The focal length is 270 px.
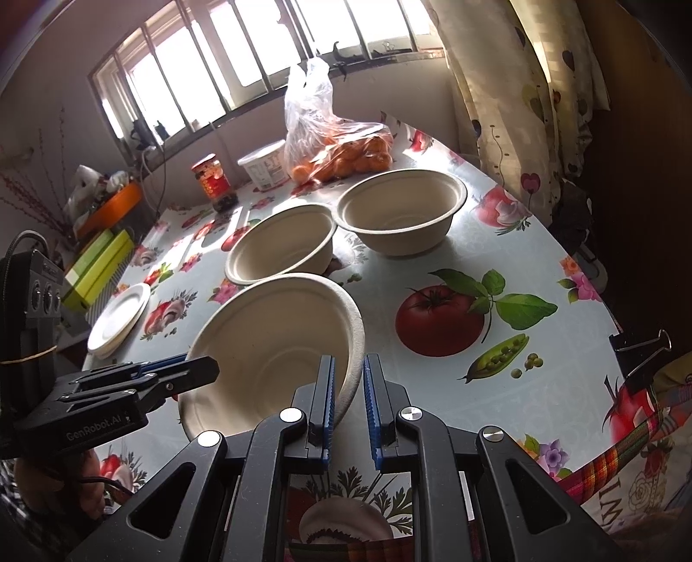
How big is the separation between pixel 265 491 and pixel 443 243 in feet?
0.834

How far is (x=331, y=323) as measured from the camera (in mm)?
170

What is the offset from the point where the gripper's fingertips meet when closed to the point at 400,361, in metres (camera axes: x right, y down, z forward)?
(0.038, 0.011, 0.052)

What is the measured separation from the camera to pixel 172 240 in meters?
0.592

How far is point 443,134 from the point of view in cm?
63.0

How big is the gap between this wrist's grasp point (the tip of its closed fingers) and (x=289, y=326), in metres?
0.074

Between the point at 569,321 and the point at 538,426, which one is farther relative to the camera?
the point at 569,321

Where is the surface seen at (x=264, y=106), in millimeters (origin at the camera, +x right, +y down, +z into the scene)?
(-226, -525, 586)

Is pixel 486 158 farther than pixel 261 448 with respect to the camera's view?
Yes

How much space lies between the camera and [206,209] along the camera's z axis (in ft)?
2.154

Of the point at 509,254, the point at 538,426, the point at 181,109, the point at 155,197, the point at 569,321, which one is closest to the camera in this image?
the point at 538,426

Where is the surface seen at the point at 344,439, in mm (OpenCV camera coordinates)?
(0, 94, 153)

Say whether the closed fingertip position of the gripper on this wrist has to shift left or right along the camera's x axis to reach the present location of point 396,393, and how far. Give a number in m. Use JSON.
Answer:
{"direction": "right", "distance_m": 0.018}

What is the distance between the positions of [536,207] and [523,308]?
367 millimetres

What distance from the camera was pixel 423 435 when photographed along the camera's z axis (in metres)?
0.068

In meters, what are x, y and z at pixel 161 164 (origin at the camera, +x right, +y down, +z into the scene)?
(-0.612, -0.431, 0.652)

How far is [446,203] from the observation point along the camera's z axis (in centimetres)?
24.7

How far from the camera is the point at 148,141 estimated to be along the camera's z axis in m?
0.602

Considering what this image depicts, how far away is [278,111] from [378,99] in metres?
0.276

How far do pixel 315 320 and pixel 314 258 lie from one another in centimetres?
7.2

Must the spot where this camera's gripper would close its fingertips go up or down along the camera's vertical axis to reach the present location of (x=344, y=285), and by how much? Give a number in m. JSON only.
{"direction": "up", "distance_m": 0.045}

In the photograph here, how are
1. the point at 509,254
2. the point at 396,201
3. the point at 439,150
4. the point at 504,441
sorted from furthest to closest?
the point at 439,150, the point at 396,201, the point at 509,254, the point at 504,441

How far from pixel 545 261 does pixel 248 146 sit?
77.5cm

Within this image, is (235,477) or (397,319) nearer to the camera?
(235,477)

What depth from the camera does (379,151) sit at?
0.405 metres

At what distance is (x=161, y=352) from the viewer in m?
0.278

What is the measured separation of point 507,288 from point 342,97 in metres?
0.663
